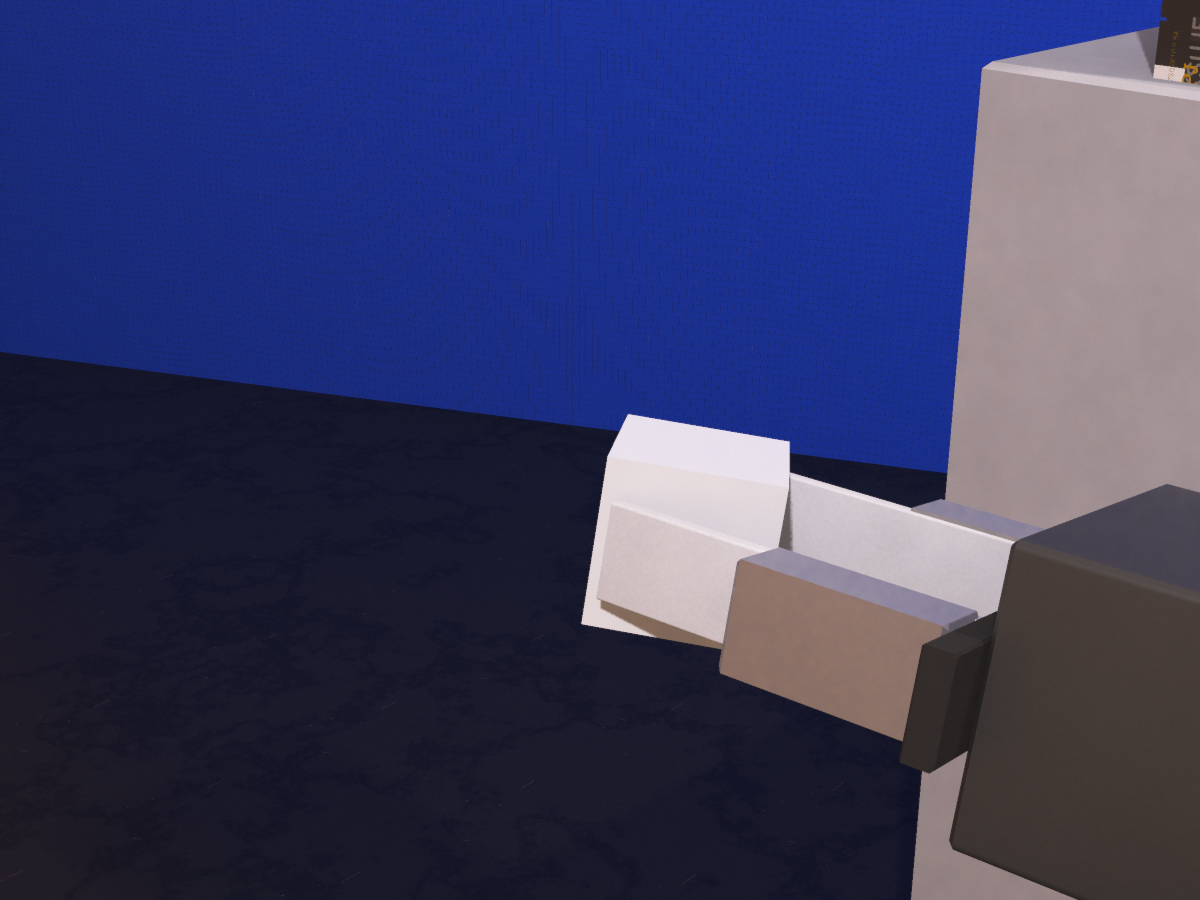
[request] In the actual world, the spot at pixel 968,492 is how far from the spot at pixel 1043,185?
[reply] 0.7 feet or so.
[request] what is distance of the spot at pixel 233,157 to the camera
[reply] About 10.6 feet.
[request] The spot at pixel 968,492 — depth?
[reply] The spot at pixel 968,492 sits about 3.6 feet away.
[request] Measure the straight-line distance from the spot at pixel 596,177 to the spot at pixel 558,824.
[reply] My estimate is 4.4 feet.
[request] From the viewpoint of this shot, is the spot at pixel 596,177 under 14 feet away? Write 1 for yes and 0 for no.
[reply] 1
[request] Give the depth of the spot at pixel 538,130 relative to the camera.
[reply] I'd say 9.9 feet.
